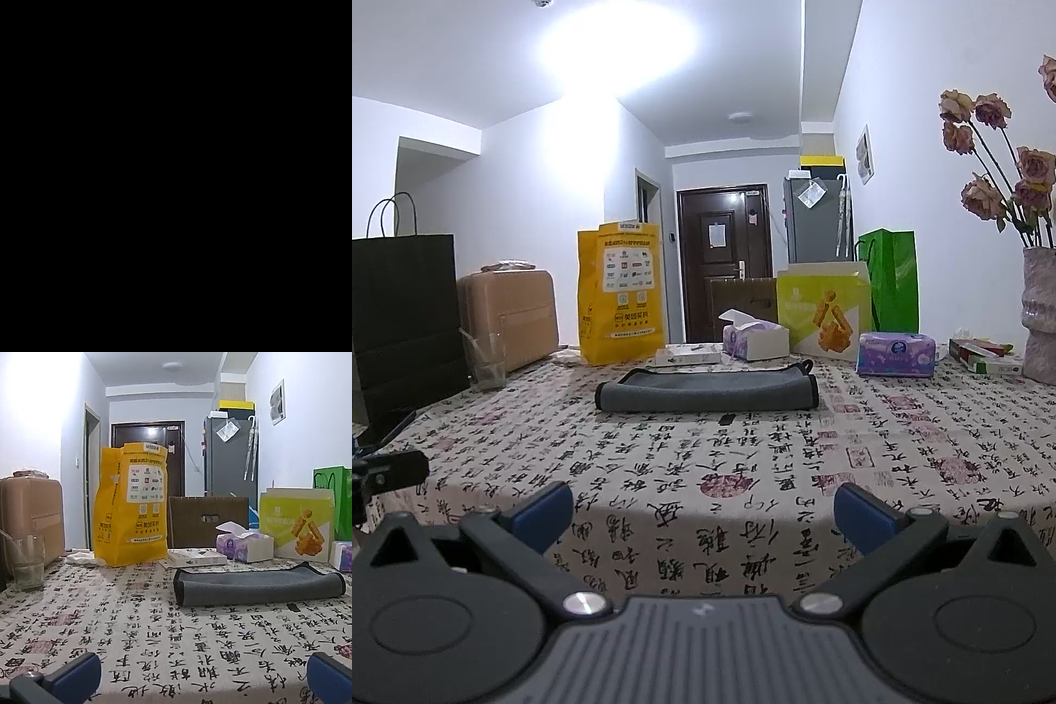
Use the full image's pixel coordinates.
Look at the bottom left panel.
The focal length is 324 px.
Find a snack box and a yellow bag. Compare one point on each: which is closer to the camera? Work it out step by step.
Snack box: pixel (295, 529), depth ≈ 84.0 cm
Yellow bag: pixel (130, 509), depth ≈ 75.0 cm
Compare the depths: 75.0 < 84.0
Closer: yellow bag
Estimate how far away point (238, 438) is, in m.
3.23
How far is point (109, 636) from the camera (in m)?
0.39
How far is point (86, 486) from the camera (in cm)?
364.4
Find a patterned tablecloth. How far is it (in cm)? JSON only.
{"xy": [207, 646], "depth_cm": 36.3}
